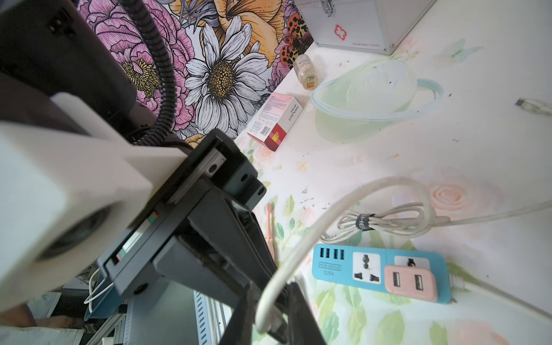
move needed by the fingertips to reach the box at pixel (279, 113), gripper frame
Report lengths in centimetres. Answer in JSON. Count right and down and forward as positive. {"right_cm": 1.6, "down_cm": -1.1, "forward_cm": 44.9}
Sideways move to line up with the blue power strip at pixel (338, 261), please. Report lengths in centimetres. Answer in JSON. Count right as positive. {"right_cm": 9.7}
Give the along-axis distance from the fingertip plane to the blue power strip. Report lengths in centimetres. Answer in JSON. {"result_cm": 14.3}
